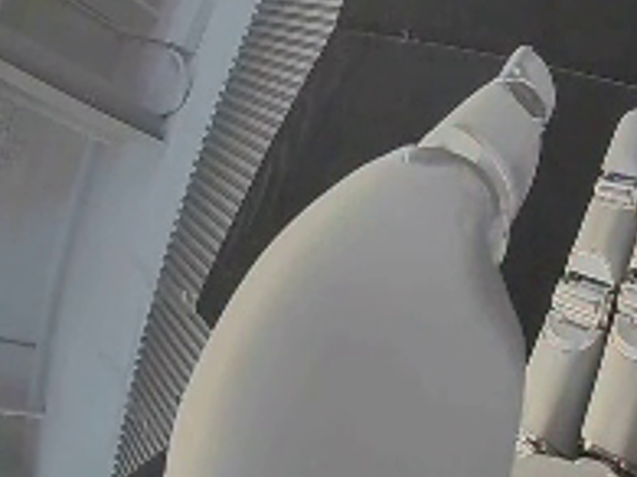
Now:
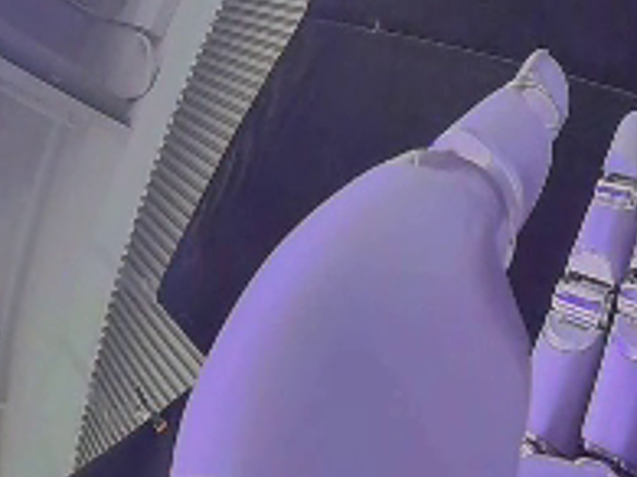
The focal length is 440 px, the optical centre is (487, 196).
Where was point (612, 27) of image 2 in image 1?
out of view
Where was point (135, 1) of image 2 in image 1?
[166, 18]
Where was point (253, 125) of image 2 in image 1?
[288, 138]
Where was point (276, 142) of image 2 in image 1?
[310, 154]
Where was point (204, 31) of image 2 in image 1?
[235, 45]
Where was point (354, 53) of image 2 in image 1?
[386, 64]
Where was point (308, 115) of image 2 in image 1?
[342, 127]
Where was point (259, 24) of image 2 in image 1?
[290, 37]
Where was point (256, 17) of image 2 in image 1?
[287, 31]
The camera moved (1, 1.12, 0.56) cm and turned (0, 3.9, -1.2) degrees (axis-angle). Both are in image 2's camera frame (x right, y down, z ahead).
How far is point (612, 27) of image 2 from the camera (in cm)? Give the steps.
In image 1: out of view, so can't triangulate
Depth by eye ≈ 72.9 cm
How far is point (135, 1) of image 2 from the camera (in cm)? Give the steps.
In image 1: (166, 18)
Lens distortion: too large to triangulate
Depth by eye ≈ 121.9 cm
